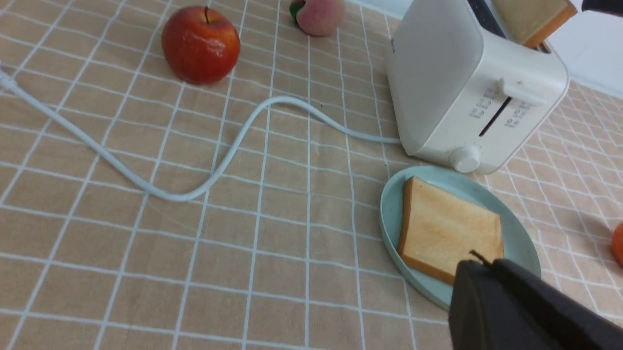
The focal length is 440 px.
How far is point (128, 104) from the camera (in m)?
0.426
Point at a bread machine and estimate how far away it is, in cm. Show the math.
Position in the image: (479, 86)
Opposite edges: (417, 157), (503, 25)
Size in pixels = √((503 - 417)² + (157 - 25)²) = 158 px
Actual size ≈ 17.0 cm
Depth = focal length × actual size / size in pixels = 440 × 17.0 / 158 = 47.3 cm
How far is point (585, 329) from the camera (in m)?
0.084
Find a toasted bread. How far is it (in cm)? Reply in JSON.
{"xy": [450, 227], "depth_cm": 45.3}
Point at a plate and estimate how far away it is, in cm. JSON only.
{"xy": [448, 180], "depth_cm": 50.8}
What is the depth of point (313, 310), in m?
0.365
